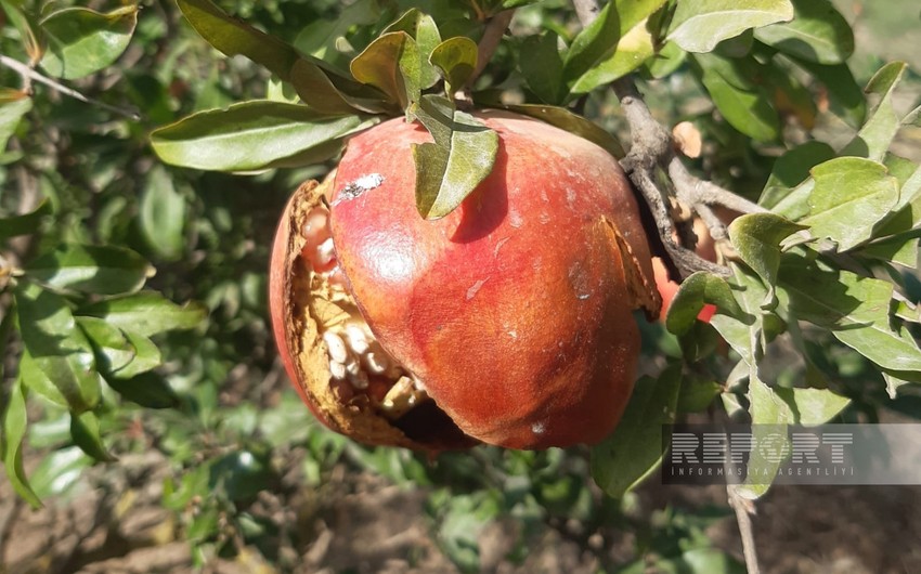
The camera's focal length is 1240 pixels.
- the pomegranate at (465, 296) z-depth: 10.4 in
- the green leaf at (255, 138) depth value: 12.2 in
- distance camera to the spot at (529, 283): 10.4 in
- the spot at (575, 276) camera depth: 10.6 in
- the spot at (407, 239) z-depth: 10.5 in
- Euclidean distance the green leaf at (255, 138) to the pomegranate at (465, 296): 3.1 in
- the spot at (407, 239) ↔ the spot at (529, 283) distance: 1.1 in
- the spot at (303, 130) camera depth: 12.2 in
